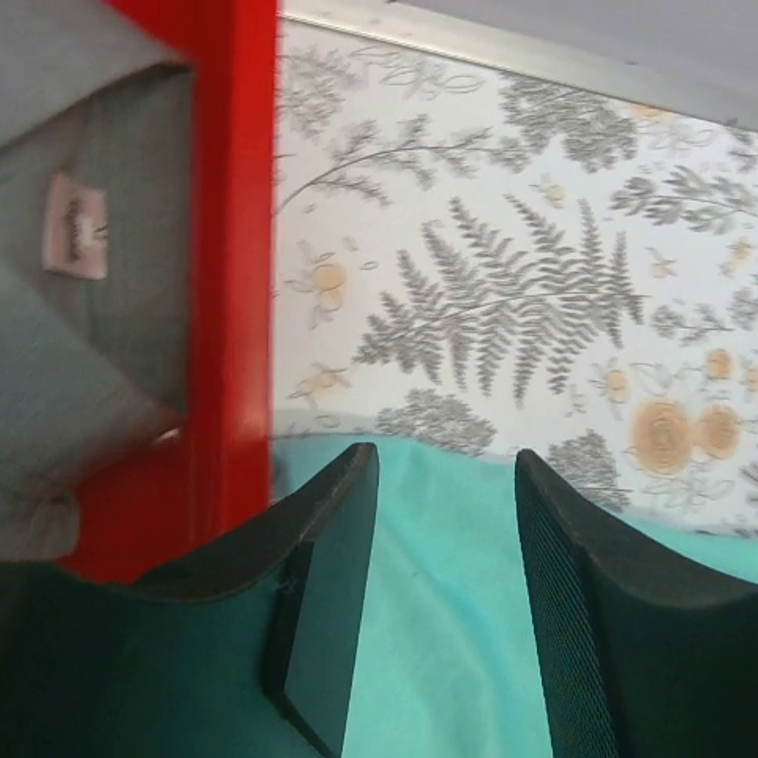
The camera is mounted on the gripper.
Question: you're the gripper. is the mint cloth @ 447,675 less than 7.1cm from your fingertips? Yes or no?
Answer: no

